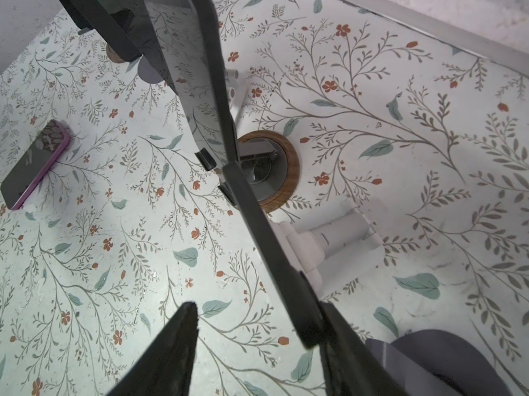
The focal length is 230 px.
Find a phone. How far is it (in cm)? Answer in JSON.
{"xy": [41, 155], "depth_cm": 38.2}
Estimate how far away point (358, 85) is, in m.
0.257
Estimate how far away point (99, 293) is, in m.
0.283
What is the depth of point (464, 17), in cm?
25.3
